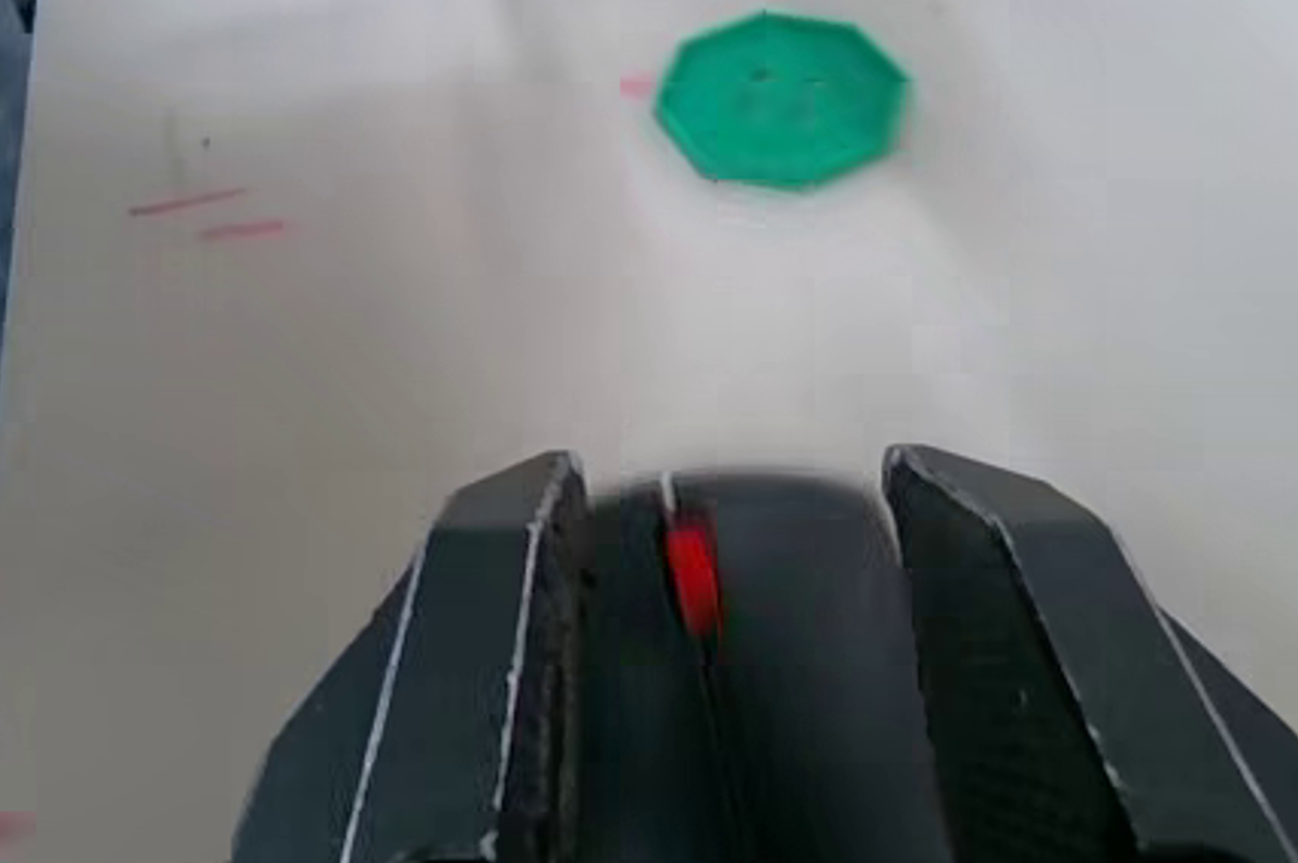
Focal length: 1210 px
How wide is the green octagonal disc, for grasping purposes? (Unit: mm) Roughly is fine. Approx. 46 mm.
